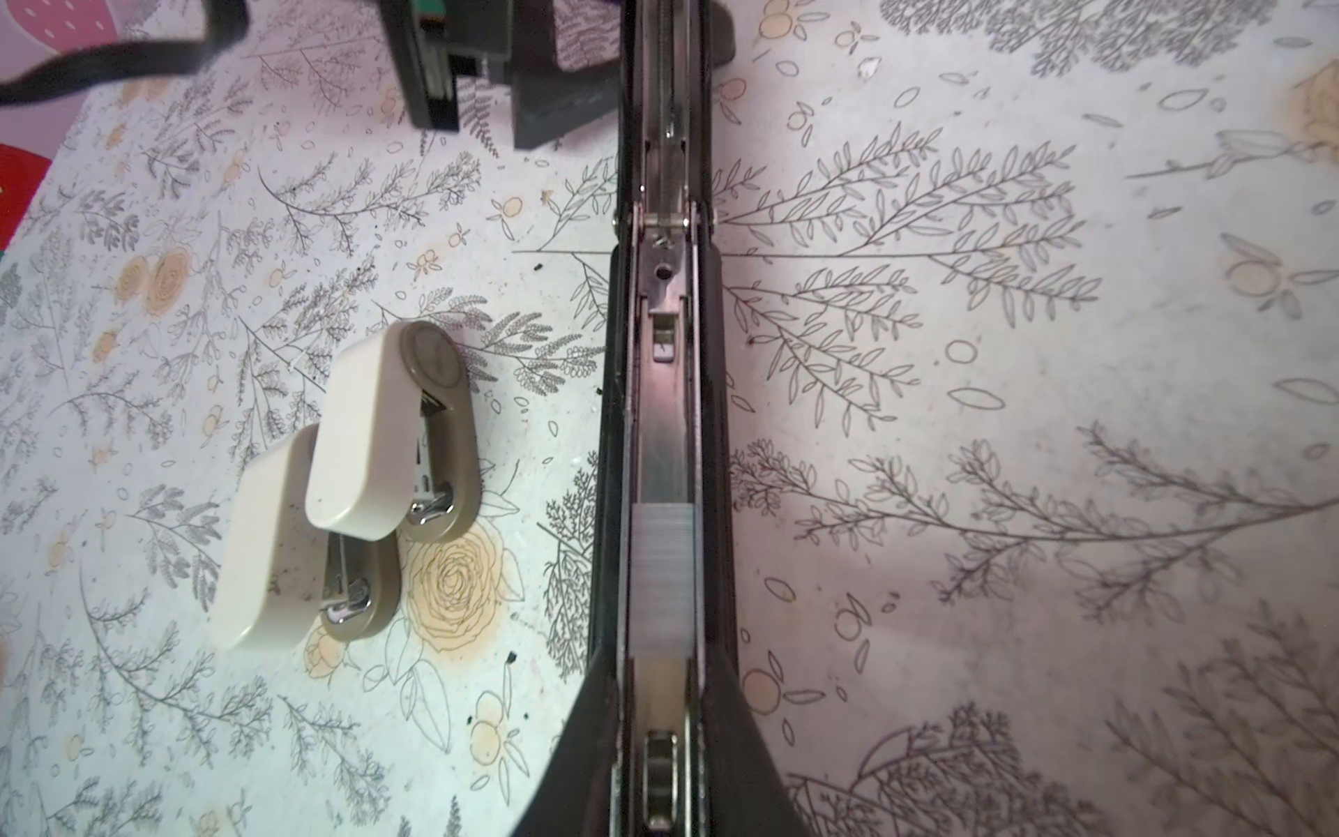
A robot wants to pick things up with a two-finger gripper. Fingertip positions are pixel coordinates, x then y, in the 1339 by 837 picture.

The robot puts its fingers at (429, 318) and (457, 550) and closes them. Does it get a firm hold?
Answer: Yes

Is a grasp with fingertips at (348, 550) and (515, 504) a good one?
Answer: No

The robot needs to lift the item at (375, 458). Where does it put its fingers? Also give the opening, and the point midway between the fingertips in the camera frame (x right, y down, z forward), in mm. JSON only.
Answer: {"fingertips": [[428, 305], [449, 572]], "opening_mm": 88, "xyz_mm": [-73, 6, 154]}

